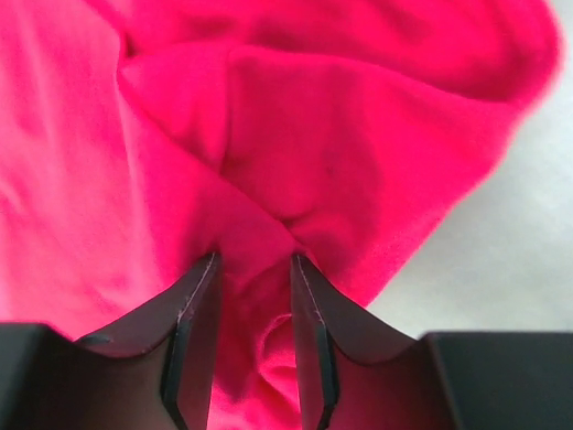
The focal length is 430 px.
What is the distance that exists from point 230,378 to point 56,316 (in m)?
0.086

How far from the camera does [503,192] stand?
128 millimetres

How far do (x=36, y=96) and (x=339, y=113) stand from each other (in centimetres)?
10.3

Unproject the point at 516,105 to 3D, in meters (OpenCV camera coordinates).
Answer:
(0.060, -0.029, 0.115)

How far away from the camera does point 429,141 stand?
122 millimetres

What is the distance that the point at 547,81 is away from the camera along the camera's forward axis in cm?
11.3

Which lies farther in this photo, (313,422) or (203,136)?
(203,136)

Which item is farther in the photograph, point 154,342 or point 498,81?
point 498,81

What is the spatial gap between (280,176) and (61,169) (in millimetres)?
81

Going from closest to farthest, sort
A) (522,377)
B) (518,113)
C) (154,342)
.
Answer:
(522,377) → (154,342) → (518,113)

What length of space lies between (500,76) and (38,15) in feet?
0.459

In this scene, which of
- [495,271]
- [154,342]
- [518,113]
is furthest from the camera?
[495,271]

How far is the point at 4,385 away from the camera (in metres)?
0.031

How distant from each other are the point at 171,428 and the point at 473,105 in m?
0.104

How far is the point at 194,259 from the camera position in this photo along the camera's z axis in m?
0.140

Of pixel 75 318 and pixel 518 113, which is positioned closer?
pixel 518 113

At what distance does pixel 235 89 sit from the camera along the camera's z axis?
0.126m

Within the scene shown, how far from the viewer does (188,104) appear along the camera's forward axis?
0.420ft

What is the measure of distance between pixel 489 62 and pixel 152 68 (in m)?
0.094

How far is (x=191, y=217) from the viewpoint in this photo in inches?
5.34

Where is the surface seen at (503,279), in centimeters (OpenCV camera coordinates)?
(6.7, 2.0, 13.7)

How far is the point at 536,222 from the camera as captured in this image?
0.128m

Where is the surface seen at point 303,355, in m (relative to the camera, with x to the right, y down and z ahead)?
(0.004, 0.035, 0.107)
